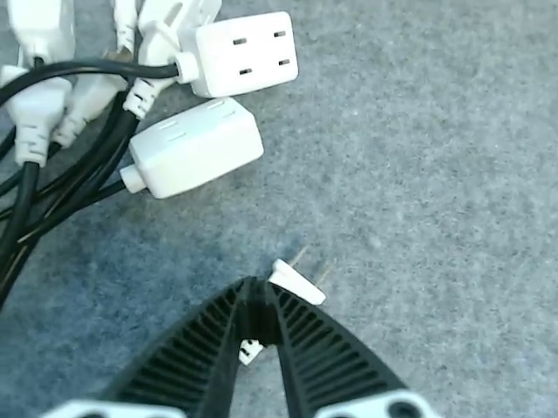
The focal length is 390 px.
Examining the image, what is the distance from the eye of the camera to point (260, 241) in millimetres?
169

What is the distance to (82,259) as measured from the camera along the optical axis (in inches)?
6.11

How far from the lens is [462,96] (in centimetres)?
21.6

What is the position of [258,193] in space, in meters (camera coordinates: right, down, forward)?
(-0.014, -0.007, 0.177)

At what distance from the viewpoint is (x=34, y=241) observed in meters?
0.140

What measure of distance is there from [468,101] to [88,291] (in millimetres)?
207

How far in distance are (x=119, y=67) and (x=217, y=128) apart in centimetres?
4.2

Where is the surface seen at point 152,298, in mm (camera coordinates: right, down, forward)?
(-54, 35, 154)

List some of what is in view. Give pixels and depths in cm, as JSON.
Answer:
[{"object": "plug", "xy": [296, 282], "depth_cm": 15.5}]

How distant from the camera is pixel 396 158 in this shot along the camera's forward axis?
195mm

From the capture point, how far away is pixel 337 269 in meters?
0.170

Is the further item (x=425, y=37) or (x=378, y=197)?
(x=425, y=37)

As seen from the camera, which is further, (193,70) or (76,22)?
(76,22)

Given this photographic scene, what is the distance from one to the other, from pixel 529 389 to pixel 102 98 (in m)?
0.213

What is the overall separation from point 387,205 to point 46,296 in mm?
146

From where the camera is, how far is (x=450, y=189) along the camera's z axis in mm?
193

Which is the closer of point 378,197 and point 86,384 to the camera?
point 86,384

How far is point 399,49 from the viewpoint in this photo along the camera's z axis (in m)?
0.221
